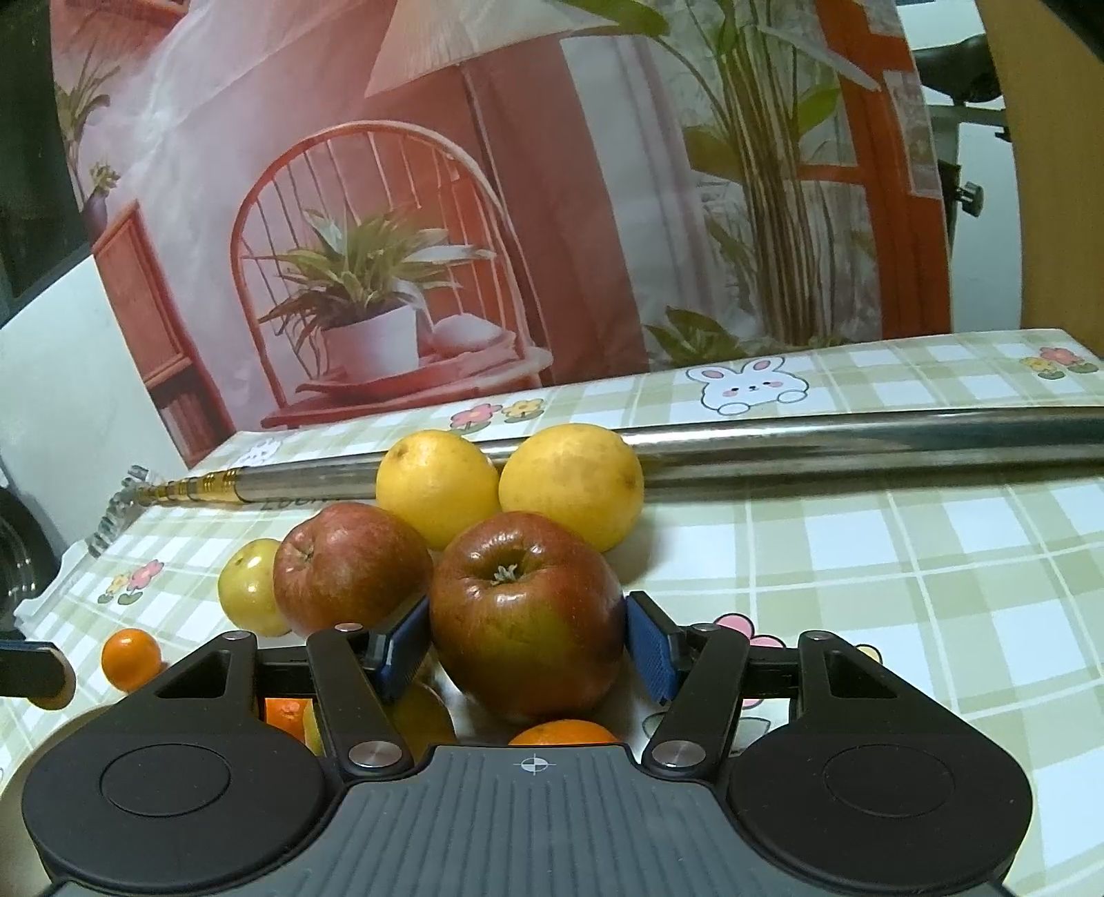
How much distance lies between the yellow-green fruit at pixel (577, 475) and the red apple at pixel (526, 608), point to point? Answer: 82 mm or so.
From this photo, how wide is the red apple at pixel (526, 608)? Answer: 50 mm, roughly.
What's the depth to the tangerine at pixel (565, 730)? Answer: Somewhere near 116 mm.
